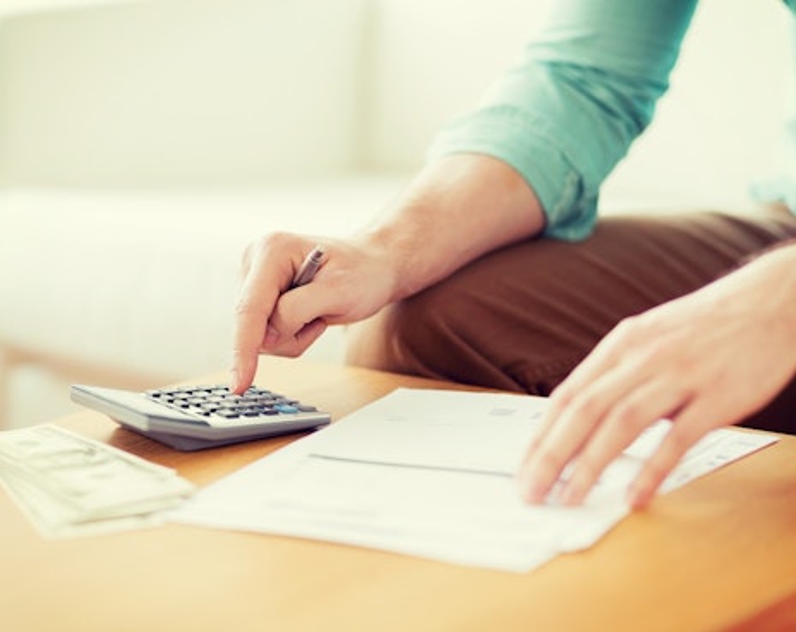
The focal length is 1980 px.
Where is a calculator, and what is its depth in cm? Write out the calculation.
Pixel: (201, 413)
Endpoints: (71, 395), (328, 419)
Size in pixels = √((328 − 71)² + (419 − 395)²) = 258 px
True size ≈ 14.0 cm
Distance = focal length × true size / size in pixels = 1980 × 14.0 / 258 = 107.4 cm
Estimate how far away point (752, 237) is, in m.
1.492
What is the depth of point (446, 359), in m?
1.266
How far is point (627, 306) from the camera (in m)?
1.363
